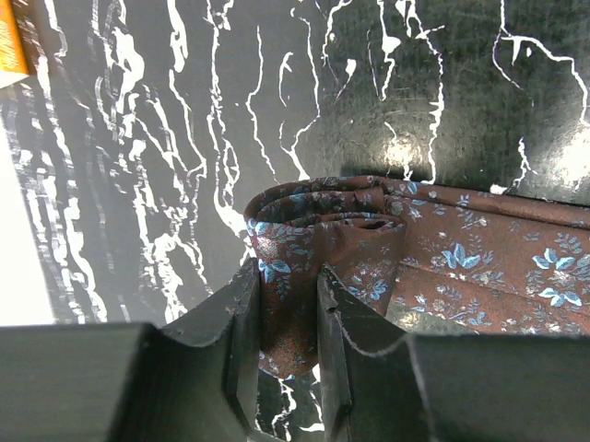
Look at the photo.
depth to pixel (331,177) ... 7.8 inches
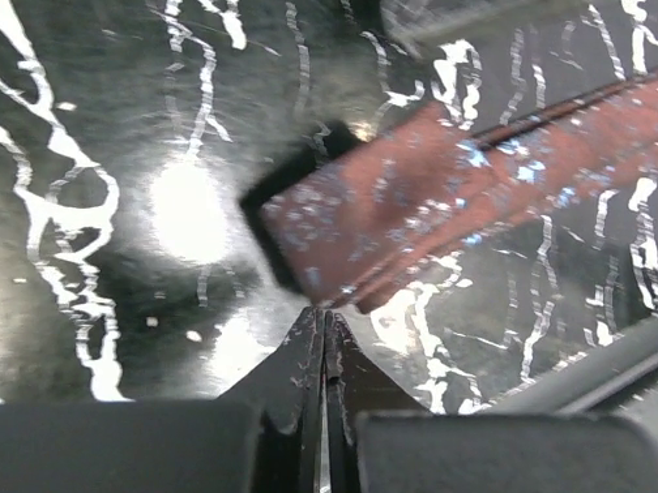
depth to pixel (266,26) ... 7.0 inches
